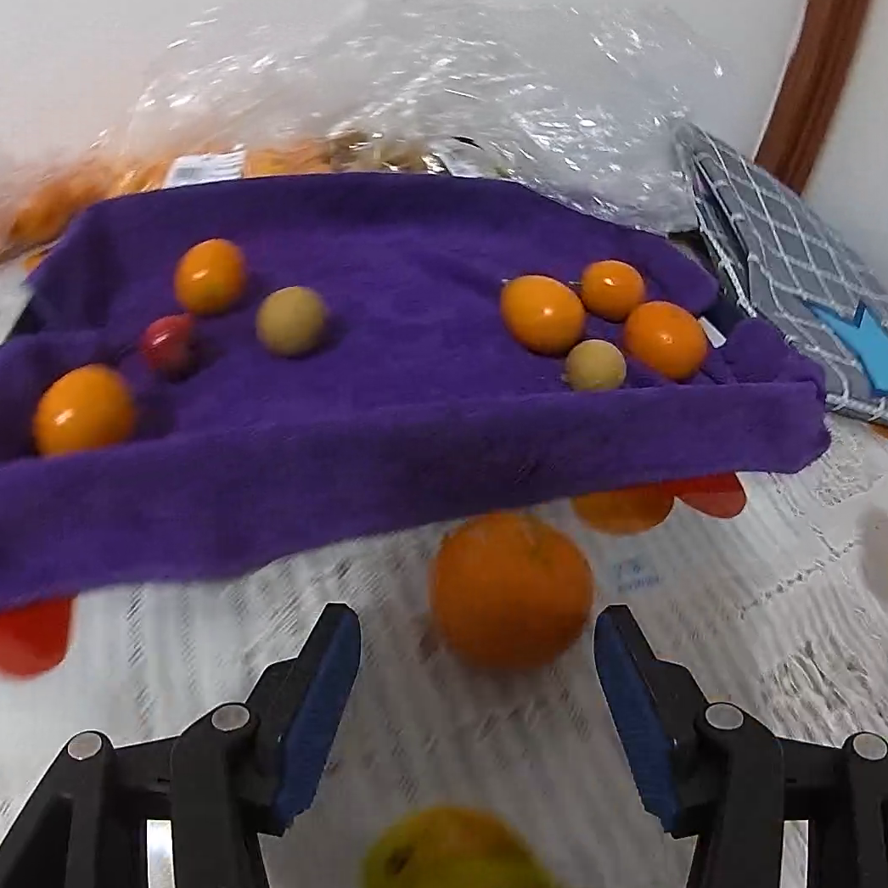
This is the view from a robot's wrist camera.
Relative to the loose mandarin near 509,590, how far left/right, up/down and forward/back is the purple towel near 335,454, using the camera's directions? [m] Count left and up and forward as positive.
(0.043, 0.032, 0.011)
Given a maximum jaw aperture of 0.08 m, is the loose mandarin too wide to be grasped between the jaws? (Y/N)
N
